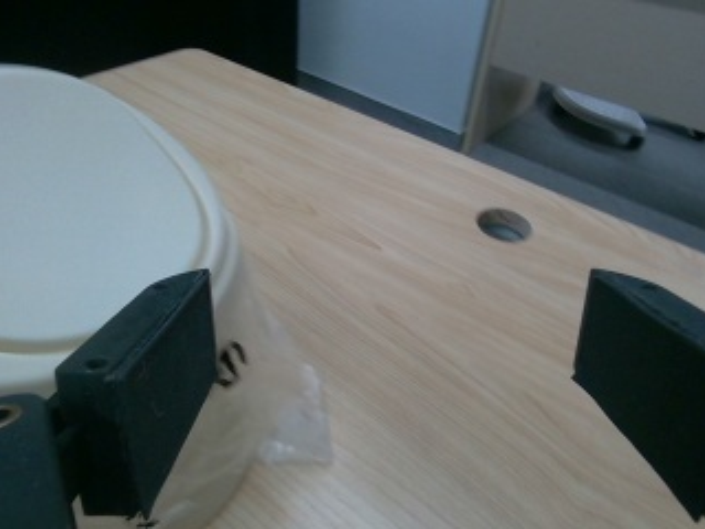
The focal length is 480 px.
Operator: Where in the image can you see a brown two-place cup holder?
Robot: Not found
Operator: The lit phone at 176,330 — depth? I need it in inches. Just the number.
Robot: Not visible
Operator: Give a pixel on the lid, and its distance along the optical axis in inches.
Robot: 23,208, 5.5 inches
